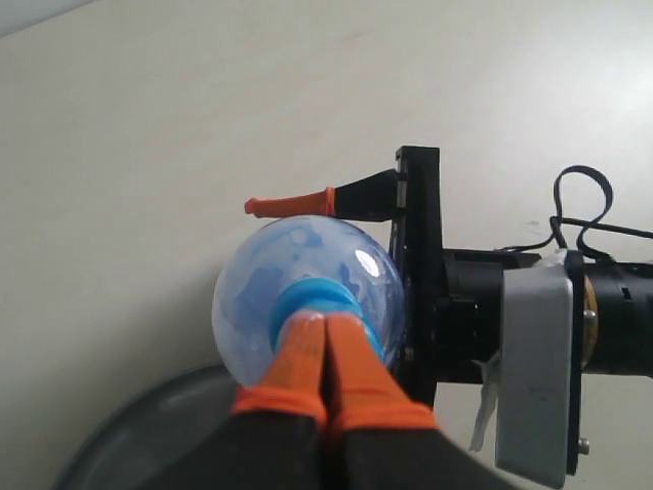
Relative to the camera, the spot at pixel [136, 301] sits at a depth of 14.4 in.
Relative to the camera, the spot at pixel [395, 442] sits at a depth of 2.8 in.
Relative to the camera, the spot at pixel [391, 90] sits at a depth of 18.6 in.
